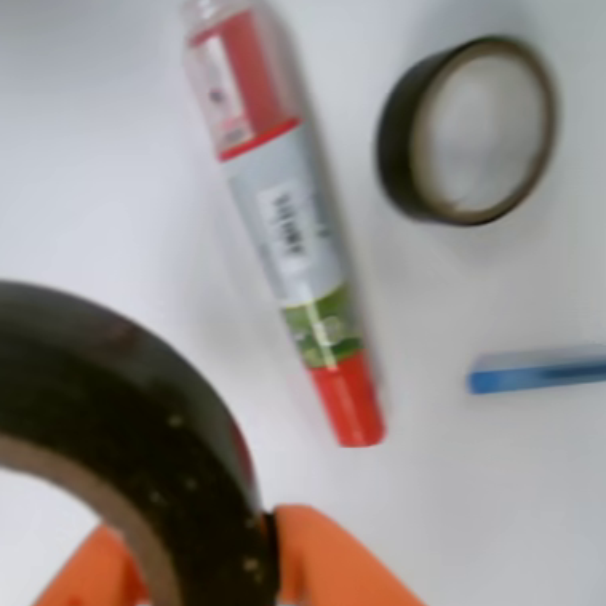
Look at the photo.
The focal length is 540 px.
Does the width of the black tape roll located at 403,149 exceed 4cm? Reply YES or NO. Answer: YES.
